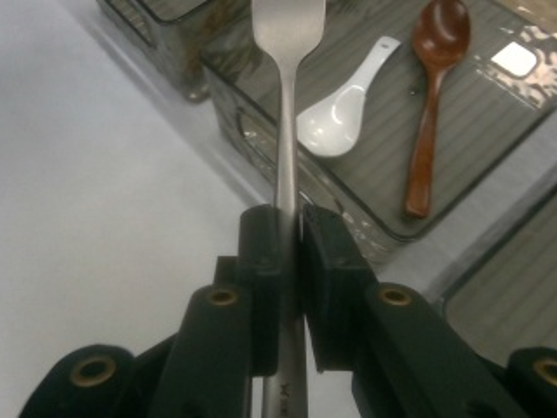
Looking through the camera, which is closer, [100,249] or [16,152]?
[100,249]

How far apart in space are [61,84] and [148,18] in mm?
120

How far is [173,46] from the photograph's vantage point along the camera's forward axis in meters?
0.233

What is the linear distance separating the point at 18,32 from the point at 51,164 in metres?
0.147

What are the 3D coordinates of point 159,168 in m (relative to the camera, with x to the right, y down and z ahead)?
(-0.086, -0.029, 0.266)

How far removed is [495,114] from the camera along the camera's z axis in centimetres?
28.2

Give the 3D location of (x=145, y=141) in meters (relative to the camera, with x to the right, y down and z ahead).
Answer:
(-0.099, -0.050, 0.274)

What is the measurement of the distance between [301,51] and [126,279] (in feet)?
0.613

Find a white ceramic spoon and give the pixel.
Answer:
[338,114]

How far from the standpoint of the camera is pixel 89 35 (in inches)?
12.39

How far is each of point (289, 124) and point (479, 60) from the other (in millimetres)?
269

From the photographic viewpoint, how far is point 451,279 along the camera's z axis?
0.777ft

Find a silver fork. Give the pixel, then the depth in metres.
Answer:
(286, 131), 0.097 metres

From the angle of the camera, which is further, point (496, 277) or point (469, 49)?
point (469, 49)

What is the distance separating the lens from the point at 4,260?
0.786 feet

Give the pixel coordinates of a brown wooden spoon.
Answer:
[429,105]

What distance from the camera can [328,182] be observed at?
7.07 inches

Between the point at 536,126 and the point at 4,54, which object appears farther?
the point at 4,54

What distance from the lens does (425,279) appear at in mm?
237

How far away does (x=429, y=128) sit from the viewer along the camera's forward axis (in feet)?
0.865
